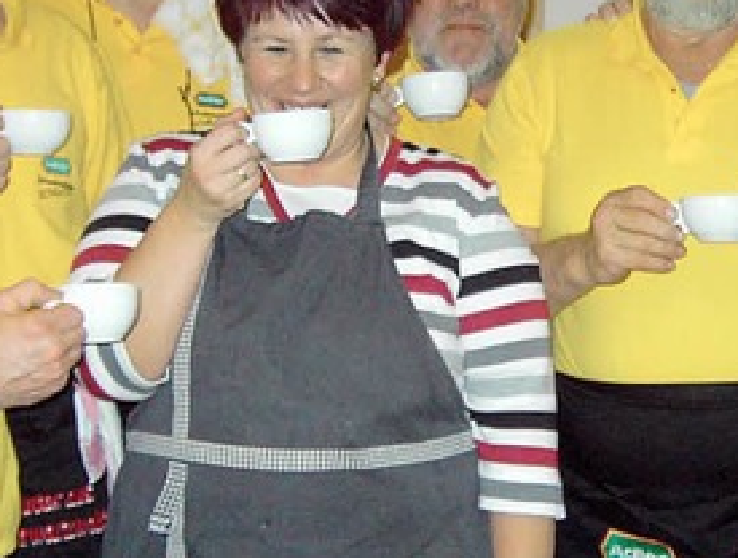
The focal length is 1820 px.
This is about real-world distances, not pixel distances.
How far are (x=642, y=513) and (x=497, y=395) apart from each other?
18.8 inches

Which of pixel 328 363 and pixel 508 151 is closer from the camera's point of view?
pixel 328 363

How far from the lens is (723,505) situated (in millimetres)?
2531

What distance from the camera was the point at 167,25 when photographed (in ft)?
11.1

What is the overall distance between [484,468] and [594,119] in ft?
2.10

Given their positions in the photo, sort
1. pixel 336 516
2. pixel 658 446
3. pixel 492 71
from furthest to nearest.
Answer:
pixel 492 71, pixel 658 446, pixel 336 516

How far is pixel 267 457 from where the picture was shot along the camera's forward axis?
2110mm

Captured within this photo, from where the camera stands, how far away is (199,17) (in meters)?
3.39

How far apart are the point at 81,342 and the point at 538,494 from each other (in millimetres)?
589

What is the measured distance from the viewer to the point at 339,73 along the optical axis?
7.20 feet

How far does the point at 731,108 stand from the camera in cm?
255

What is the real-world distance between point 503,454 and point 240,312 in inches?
14.3

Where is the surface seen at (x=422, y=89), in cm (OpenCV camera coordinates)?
(8, -29, 281)

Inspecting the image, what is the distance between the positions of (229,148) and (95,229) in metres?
0.29

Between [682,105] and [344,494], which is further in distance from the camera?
[682,105]

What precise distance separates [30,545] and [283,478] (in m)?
0.67

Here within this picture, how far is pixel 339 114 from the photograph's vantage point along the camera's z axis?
221cm

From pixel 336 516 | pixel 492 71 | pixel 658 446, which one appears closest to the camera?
pixel 336 516

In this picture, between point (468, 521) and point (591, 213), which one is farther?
point (591, 213)

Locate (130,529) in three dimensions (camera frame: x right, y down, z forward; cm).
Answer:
(-28, 30, 215)

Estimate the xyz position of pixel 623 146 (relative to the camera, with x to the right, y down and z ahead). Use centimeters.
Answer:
(36, -19, 258)

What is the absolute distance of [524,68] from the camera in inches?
107

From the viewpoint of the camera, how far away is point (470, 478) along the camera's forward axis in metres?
2.19
